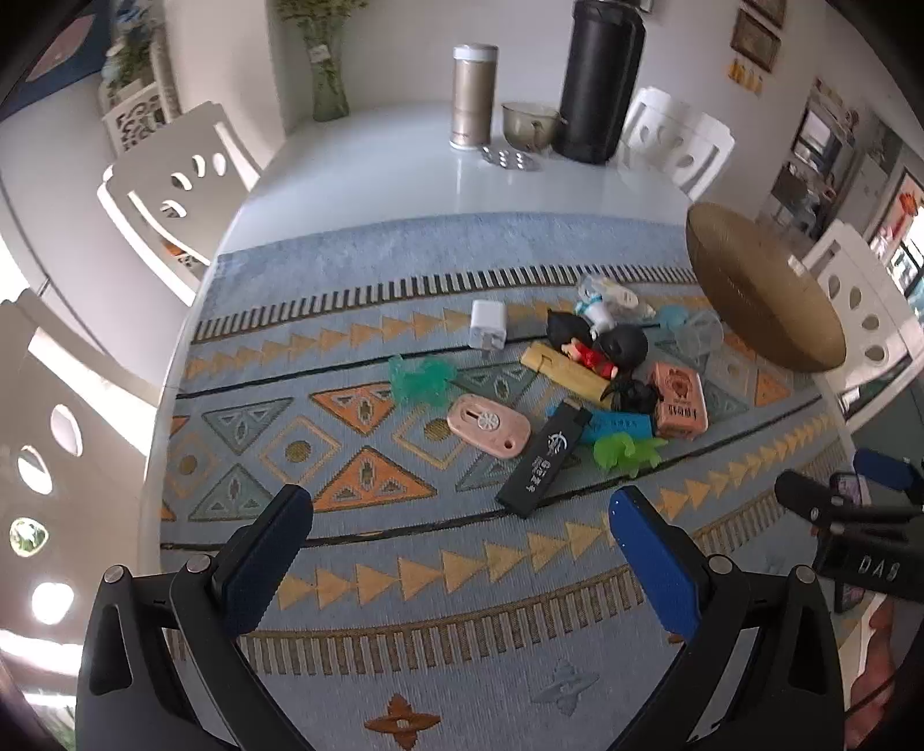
Depth estimate for the yellow bar at column 563, row 370, please. Report lengths in cm. Tell me briefly. -> 25.5 centimetres, roughly.
How long is the white charger at column 488, row 323 at its longest point in cm? Tell me briefly. -> Approximately 3.9 centimetres.
How wide is the white charger at column 488, row 323 from the gripper's point of view in cm? Tell me briefly. -> Just about 2.7 centimetres.
Looking at the teal toy at column 418, row 379, how wide is it in cm? Tell me briefly. -> 4.2 centimetres
Depth estimate for the black stick at column 543, row 458, please. Report lengths in cm. Tell me briefly. -> 21.1 centimetres from the camera.
What distance is there between the yellow bar at column 563, row 370 and the pink oval tag at column 488, row 426 in cm? Tell me briefly. -> That's roughly 7.4 centimetres.
depth of the pink oval tag at column 488, row 426
Report lengths in cm. Tell me briefly. -> Roughly 23.0 centimetres.
